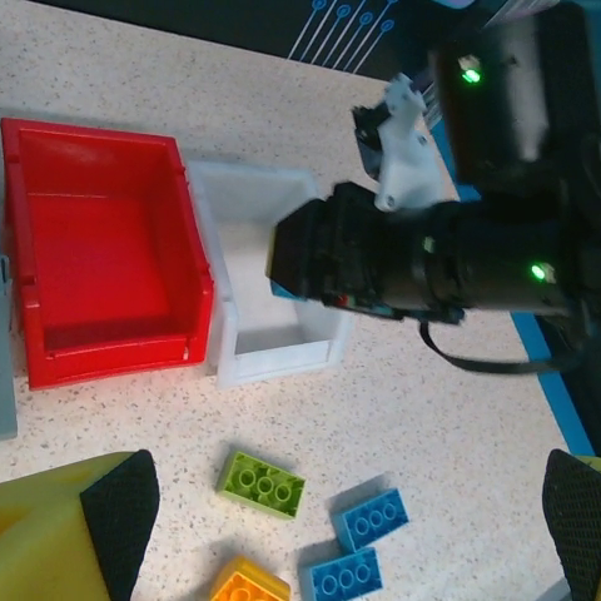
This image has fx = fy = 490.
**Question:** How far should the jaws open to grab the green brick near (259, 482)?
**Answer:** 34 millimeters.

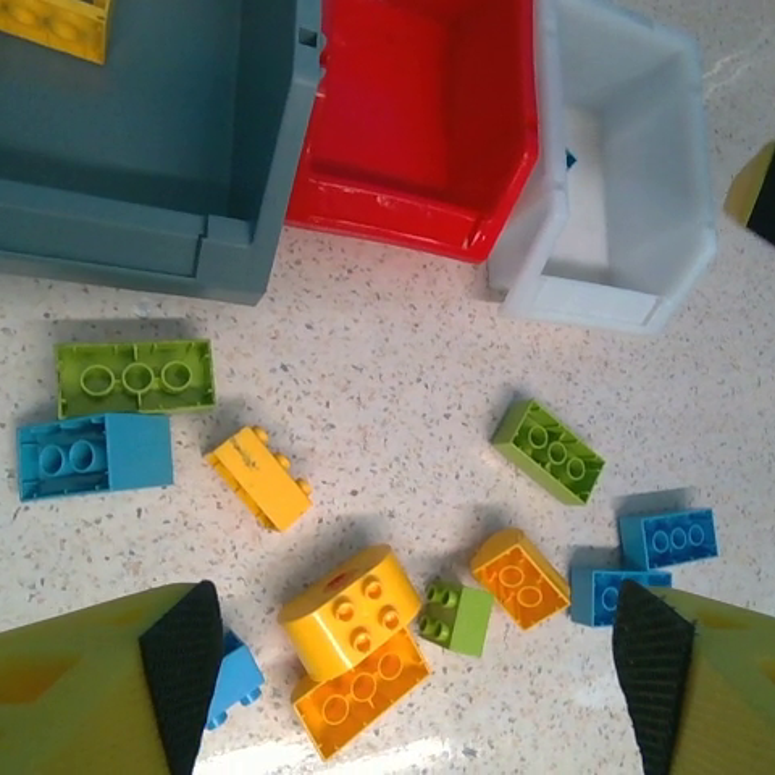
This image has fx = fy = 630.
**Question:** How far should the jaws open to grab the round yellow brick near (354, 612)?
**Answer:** 59 millimeters.

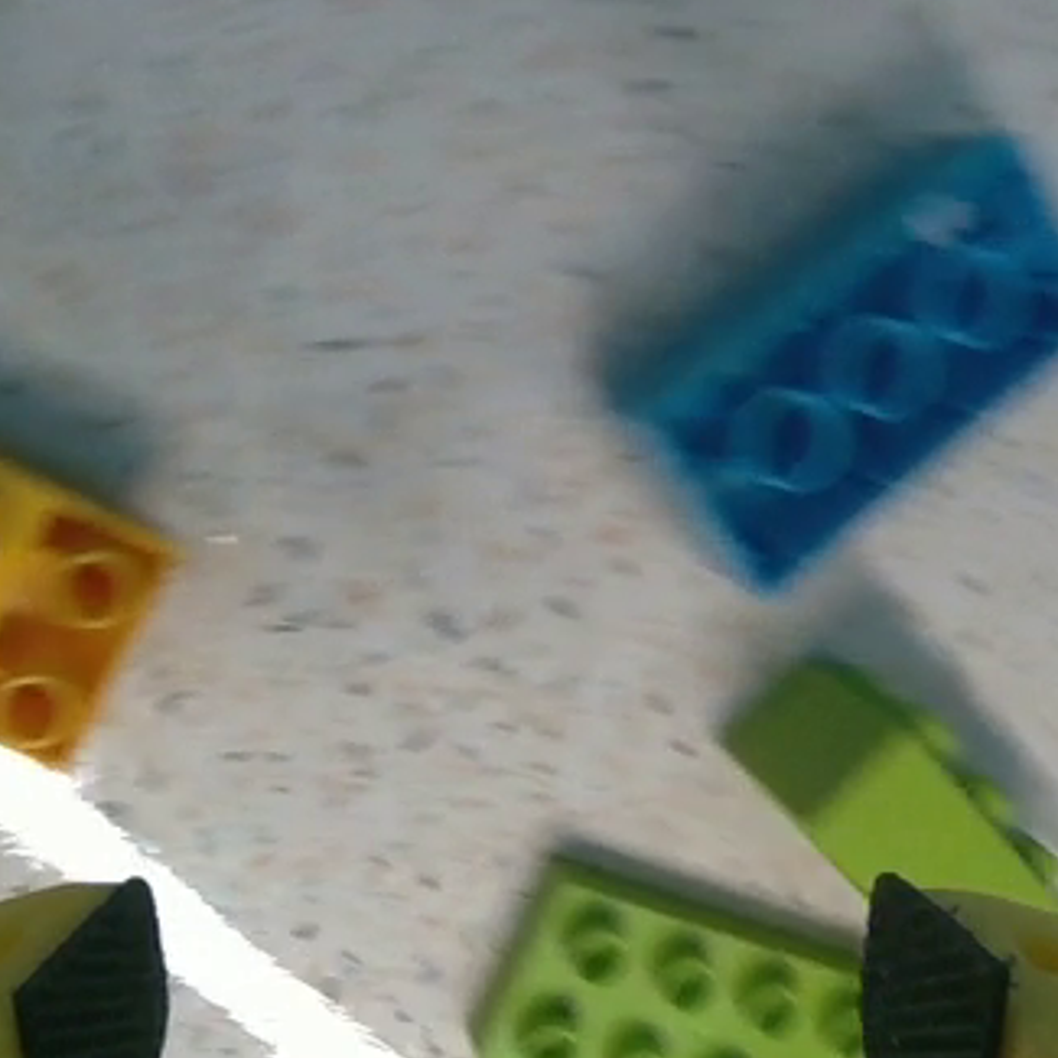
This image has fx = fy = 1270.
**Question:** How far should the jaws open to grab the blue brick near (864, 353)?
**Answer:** 37 millimeters.

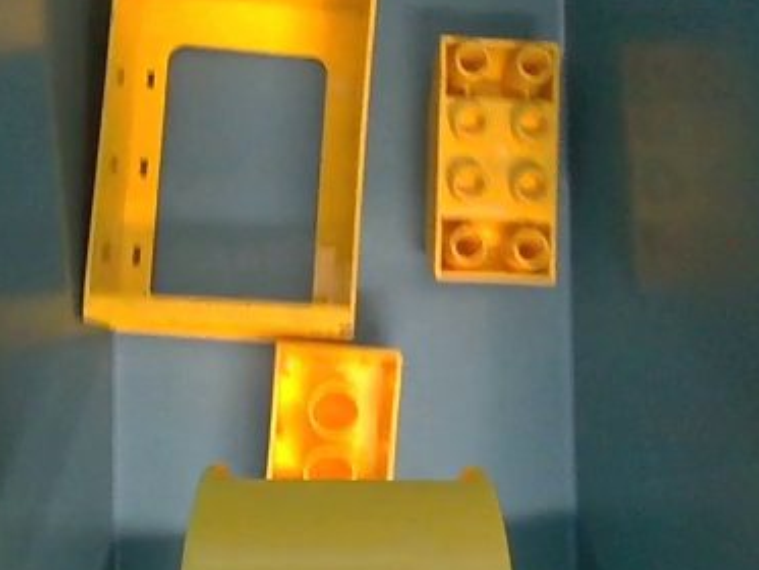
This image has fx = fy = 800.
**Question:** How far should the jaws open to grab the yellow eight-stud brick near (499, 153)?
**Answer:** 33 millimeters.

